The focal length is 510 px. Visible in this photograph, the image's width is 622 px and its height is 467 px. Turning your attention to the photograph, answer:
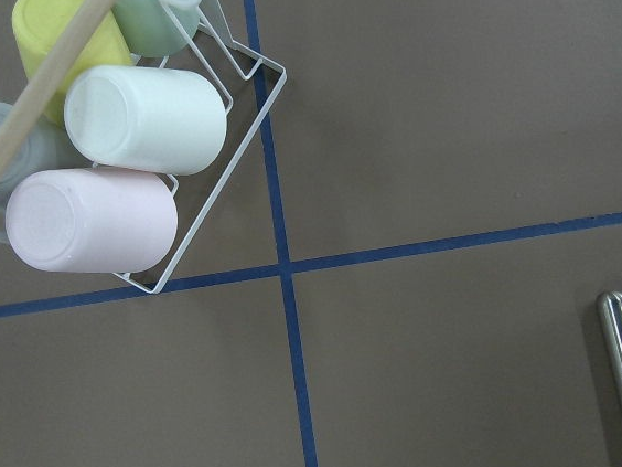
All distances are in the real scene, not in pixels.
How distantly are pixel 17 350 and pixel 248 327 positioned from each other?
0.649 ft

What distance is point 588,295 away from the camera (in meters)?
0.421

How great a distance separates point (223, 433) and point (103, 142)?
250 millimetres

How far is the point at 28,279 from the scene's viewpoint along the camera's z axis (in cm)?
44.7

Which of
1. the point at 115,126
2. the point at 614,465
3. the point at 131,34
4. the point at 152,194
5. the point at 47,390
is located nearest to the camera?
the point at 115,126

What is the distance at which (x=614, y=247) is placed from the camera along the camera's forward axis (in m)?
0.426

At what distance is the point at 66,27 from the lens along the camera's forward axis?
29.5cm

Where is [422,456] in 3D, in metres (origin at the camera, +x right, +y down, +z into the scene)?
(0.089, 0.178, 0.409)

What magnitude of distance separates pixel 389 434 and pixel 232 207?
0.230 m

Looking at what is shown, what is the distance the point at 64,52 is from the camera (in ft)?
0.961

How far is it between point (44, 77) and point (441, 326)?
33.4 centimetres

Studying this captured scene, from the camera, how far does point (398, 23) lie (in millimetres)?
464

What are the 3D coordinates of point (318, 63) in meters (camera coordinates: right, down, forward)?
(0.007, -0.154, 0.463)

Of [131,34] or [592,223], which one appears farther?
[592,223]

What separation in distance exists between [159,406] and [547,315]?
12.95 inches

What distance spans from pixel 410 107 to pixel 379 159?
5.5 centimetres

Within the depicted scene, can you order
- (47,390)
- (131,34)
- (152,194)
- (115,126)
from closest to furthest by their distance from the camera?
(115,126) → (152,194) → (131,34) → (47,390)

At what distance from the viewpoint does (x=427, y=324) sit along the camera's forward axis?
1.393 ft

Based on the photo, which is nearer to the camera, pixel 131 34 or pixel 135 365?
pixel 131 34

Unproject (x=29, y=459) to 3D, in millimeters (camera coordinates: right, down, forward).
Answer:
(-231, 186, 425)

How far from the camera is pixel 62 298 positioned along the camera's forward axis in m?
0.443

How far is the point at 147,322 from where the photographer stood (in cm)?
43.7

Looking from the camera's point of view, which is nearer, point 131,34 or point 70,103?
point 70,103
